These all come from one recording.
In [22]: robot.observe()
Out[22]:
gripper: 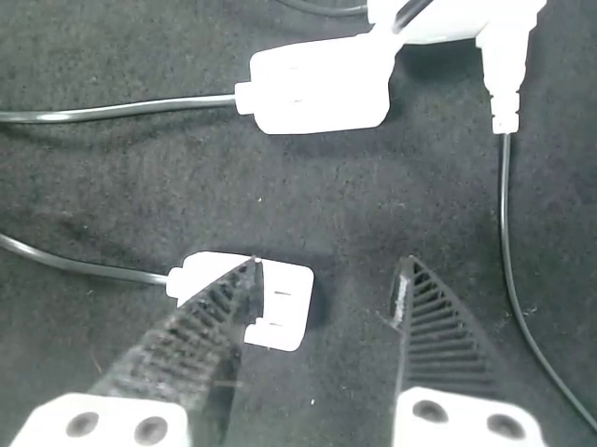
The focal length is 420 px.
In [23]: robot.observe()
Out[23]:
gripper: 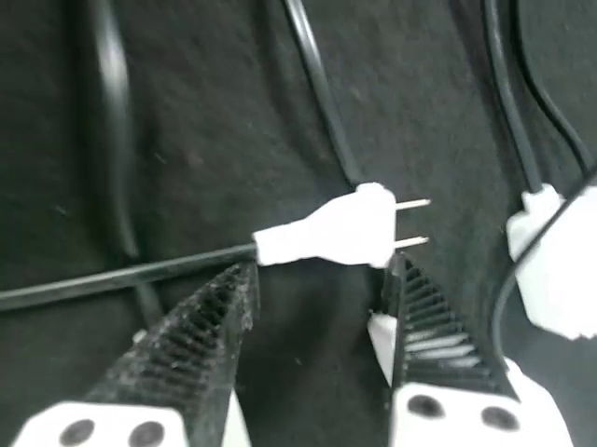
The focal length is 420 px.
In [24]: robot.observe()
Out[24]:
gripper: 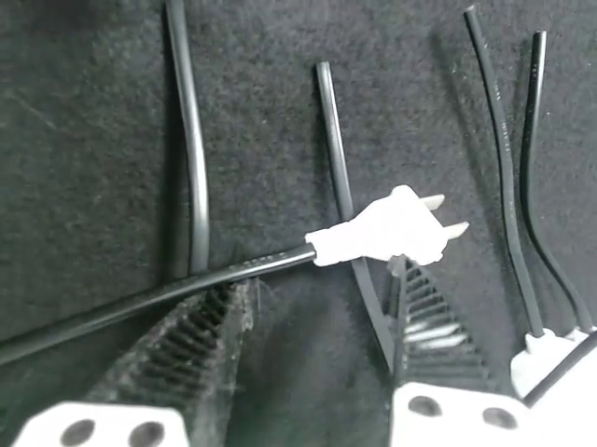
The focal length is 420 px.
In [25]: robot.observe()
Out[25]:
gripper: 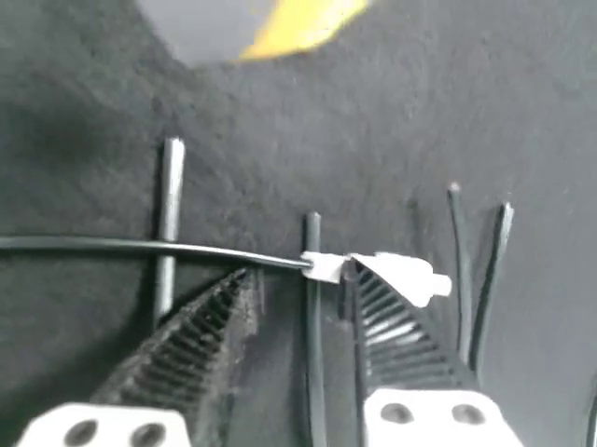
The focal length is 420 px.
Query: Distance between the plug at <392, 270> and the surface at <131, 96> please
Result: 8.3 cm
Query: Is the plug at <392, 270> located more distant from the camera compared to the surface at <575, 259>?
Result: nope
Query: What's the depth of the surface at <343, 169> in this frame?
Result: 14.1 cm
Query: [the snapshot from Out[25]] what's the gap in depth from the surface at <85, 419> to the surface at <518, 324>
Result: 14.3 cm
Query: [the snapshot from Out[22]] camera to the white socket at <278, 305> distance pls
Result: 14.8 cm
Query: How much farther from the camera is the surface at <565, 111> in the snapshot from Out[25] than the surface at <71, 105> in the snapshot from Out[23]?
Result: 11.9 cm
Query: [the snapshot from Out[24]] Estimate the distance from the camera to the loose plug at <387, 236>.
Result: 13.1 cm
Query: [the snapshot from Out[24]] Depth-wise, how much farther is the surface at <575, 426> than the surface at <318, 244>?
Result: 4.2 cm
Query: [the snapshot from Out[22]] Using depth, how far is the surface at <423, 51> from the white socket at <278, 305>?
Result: 11.1 cm
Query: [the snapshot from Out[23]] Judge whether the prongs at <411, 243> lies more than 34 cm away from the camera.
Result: nope
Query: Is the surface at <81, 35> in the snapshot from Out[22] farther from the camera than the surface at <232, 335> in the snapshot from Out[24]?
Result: yep
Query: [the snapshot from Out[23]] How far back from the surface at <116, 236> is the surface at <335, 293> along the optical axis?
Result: 3.1 cm
